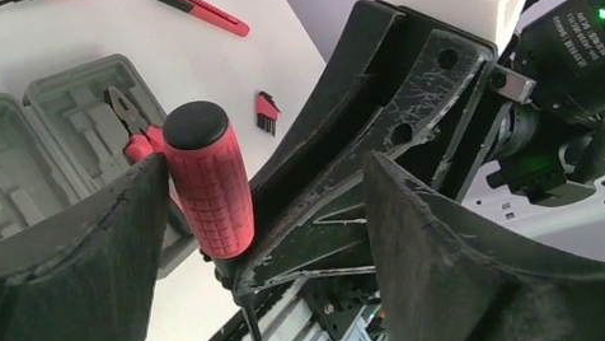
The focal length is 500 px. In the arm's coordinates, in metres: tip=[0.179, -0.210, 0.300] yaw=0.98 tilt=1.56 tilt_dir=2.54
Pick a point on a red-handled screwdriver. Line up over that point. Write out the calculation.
Red-handled screwdriver: at (201, 148)
Where the gripper would land: (247, 176)
Offset right in the picture ~ -0.025 m
Offset up in the picture ~ -0.006 m, after correcting for the viewing angle (in raw pixels, the point is above the landing spot)
Picture right, in the arm's axes = (cos(yaw), sin(yaw)) = (cos(0.98), sin(0.98)) = (0.557, 0.830)
Picture up, in the arm's axes = (-sin(yaw), cos(yaw)) = (-0.830, 0.557)
Move = offset right * picture right + offset up * picture up = -0.025 * (0.557, 0.830) + (-0.006) * (-0.830, 0.557) = (-0.009, -0.024) m
Goal = tip + move = (0.179, -0.210) + (-0.009, -0.024) = (0.170, -0.234) m
Distance to move = sqrt((-0.009)**2 + (-0.024)**2) = 0.026 m
Lined up before moving (within 0.02 m)? 0.026 >= 0.02, so no
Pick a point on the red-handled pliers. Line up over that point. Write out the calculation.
Red-handled pliers: at (145, 141)
Where the gripper would land: (247, 176)
Offset right in the picture ~ 0.088 m, after correcting for the viewing angle (in raw pixels, the point is left of the landing spot)
Offset up in the picture ~ 0.190 m
Picture right, in the arm's axes = (cos(yaw), sin(yaw)) = (cos(0.98), sin(0.98)) = (0.557, 0.830)
Picture up, in the arm's axes = (-sin(yaw), cos(yaw)) = (-0.830, 0.557)
Move = offset right * picture right + offset up * picture up = 0.088 * (0.557, 0.830) + 0.190 * (-0.830, 0.557) = (-0.109, 0.179) m
Goal = tip + move = (0.179, -0.210) + (-0.109, 0.179) = (0.070, -0.031) m
Distance to move = sqrt((-0.109)**2 + 0.179**2) = 0.210 m
Lined up before moving (within 0.02 m)? 0.210 >= 0.02, so no
